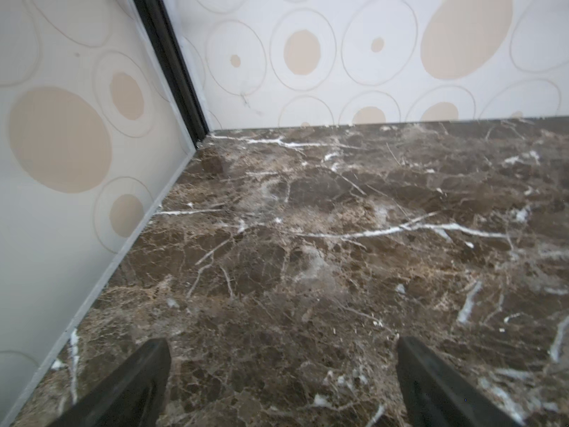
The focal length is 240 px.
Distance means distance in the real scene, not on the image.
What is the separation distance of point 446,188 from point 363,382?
0.718 ft

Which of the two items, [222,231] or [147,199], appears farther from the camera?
[147,199]

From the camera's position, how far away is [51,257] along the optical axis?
24.9cm

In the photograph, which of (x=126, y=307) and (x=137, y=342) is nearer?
(x=137, y=342)

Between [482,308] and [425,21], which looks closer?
[482,308]

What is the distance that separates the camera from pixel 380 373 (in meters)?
0.17

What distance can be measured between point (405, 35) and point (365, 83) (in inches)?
2.96

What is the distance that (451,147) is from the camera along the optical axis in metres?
0.33

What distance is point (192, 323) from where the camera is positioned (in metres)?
0.21

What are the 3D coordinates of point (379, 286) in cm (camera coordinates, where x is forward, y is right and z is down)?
(21.2, 8.3, 6.0)

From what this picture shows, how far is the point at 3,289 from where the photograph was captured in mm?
211

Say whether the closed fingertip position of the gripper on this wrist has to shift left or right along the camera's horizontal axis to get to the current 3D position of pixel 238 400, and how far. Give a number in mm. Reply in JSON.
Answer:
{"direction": "left", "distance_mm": 32}

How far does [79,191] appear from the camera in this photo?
0.28m

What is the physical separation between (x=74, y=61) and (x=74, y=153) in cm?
9.9

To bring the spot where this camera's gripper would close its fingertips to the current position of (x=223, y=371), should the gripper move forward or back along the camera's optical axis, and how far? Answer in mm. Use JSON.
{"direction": "forward", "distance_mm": 87}

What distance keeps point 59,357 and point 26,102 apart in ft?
0.74

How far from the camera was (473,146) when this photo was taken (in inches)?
12.70

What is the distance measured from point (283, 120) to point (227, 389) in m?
0.40

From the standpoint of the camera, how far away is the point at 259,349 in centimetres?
19.0

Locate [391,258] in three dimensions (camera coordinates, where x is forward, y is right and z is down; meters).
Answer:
(0.228, 0.101, 0.040)

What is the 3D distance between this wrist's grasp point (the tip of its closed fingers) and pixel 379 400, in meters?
0.11

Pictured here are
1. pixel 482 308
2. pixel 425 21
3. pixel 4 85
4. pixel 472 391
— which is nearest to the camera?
pixel 472 391

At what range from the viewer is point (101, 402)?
0.208 ft

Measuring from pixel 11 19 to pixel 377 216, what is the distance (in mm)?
397

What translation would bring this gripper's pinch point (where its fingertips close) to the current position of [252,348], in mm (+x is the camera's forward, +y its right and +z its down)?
(95, -24, 50)

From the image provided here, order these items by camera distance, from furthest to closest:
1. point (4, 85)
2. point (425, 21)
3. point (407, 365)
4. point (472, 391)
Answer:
point (425, 21) > point (4, 85) > point (407, 365) > point (472, 391)

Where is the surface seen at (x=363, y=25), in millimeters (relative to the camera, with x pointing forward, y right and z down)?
(349, 114, -256)
